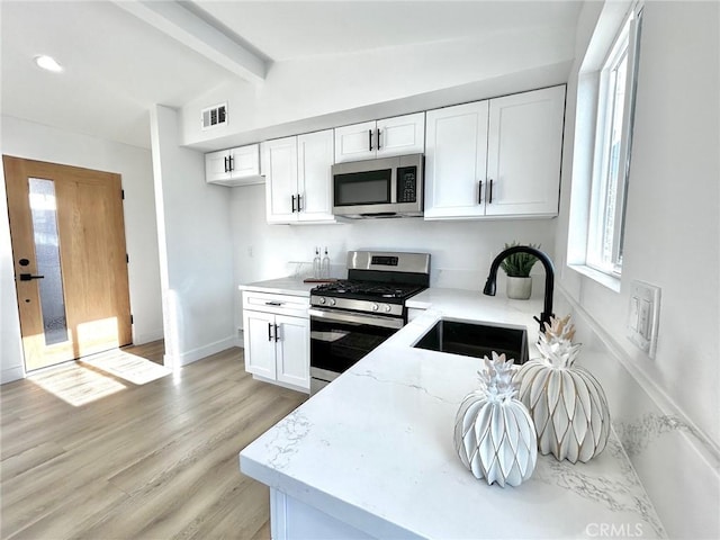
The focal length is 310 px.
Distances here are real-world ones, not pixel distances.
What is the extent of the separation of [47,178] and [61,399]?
6.81 ft

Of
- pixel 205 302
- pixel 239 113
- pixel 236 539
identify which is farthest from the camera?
pixel 205 302

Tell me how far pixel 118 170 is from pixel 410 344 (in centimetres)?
399

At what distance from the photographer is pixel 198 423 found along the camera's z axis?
2.22 metres

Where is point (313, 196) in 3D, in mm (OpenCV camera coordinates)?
(-393, -620, 2631)

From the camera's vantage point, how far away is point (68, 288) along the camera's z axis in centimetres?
319

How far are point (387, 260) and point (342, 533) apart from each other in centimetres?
221

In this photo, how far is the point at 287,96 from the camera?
2326 millimetres

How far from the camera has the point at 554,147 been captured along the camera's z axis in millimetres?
1811

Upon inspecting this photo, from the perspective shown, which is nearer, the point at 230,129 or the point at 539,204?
the point at 539,204

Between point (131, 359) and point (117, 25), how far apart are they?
9.80 ft

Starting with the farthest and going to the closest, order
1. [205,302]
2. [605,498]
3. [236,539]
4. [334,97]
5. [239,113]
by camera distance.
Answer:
[205,302] → [239,113] → [334,97] → [236,539] → [605,498]

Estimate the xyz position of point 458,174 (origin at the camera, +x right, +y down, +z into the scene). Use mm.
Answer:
(657, -635, 2088)

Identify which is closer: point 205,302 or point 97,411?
point 97,411

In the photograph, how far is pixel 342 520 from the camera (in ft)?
1.59

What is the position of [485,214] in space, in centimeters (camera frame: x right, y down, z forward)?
(82, -36, 204)

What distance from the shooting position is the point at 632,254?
66 cm

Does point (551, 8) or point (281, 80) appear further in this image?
point (281, 80)

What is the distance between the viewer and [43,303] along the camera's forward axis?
3029 millimetres

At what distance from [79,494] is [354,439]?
192cm

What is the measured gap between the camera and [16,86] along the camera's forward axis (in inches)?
96.7

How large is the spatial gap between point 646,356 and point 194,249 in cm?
352

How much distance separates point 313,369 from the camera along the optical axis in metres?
2.45
